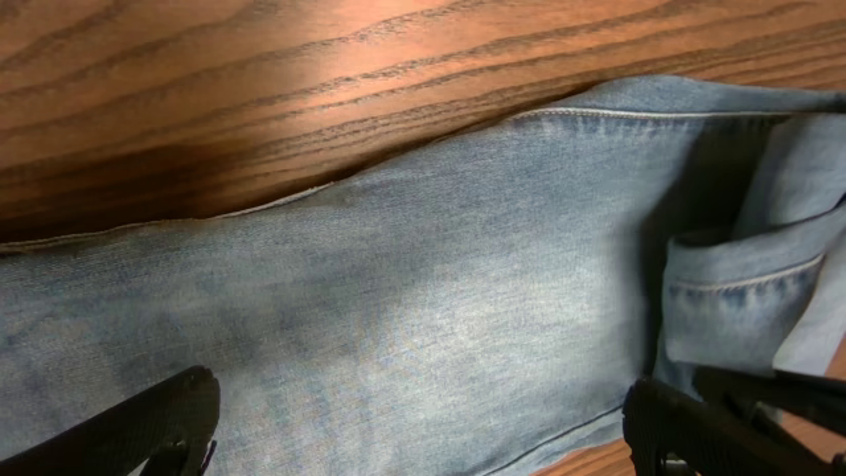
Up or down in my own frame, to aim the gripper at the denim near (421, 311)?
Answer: Down.
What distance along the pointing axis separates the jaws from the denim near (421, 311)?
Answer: 11.0 cm.
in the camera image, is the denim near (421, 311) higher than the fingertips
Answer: Yes.
